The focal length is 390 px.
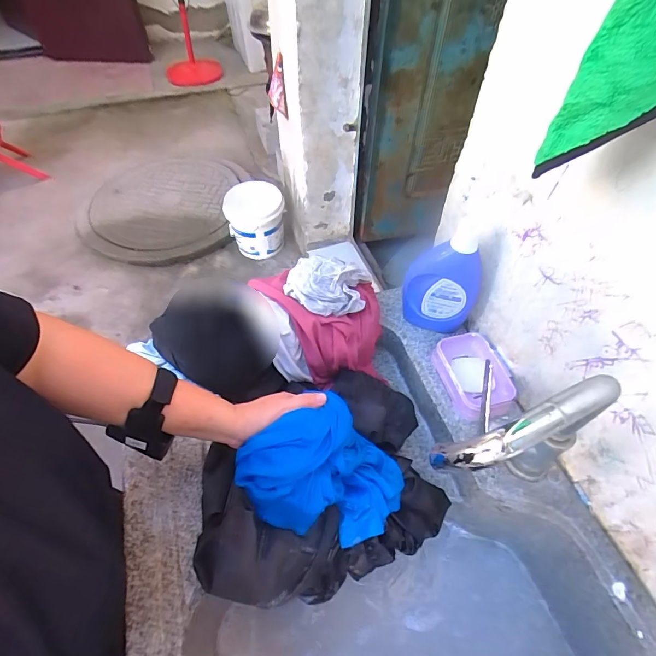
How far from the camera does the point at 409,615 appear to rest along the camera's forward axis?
1.854ft

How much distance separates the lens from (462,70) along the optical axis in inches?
52.89

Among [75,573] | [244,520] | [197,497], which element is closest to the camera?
[75,573]

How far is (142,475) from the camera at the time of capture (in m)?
0.51

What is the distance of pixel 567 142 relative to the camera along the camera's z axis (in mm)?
305

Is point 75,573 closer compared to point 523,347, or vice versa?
point 75,573

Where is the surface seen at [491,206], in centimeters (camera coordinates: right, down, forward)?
(22.3, -16.6, 53.7)

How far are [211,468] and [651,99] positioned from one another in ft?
1.80

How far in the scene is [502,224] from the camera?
0.52m

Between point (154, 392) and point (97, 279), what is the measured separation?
5.968 ft

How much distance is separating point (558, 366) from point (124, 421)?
0.51 meters

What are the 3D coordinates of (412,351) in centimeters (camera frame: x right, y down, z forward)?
(13.7, 3.8, 63.7)

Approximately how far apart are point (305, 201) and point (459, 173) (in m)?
1.20

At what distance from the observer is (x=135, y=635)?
1.350 ft

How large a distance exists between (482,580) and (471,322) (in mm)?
387

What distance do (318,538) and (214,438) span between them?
0.16m

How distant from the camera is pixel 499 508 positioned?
0.51 m

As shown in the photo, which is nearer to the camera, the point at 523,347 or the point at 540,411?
the point at 540,411

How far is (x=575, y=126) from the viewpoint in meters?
0.30

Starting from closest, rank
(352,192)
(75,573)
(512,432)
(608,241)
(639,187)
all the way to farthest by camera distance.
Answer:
(75,573) → (512,432) → (639,187) → (608,241) → (352,192)

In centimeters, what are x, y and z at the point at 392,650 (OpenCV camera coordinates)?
(9.0, 44.7, 54.5)

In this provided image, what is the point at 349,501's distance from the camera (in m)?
0.46

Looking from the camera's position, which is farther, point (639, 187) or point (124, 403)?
point (124, 403)
